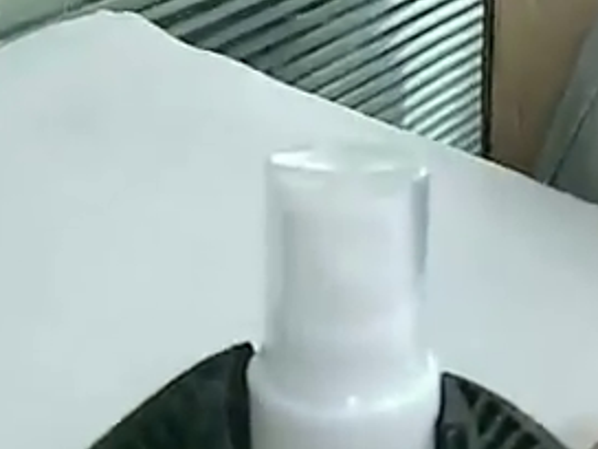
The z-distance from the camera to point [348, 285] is 12.1 cm.
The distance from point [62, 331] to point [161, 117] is 19.6 cm.
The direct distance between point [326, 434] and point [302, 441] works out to 0.3 cm.
